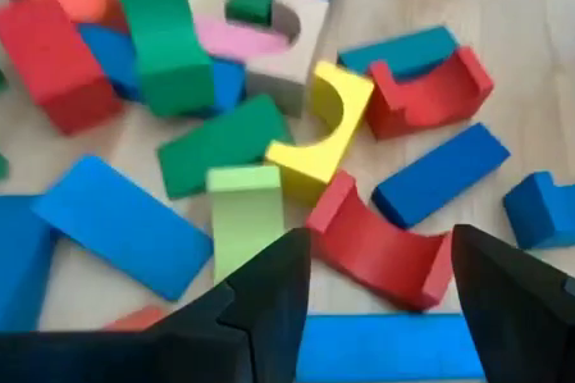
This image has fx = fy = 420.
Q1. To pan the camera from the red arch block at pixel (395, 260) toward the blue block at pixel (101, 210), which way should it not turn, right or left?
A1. Right.

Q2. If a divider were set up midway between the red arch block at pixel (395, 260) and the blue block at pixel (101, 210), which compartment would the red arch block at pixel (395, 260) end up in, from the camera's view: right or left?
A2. Right.

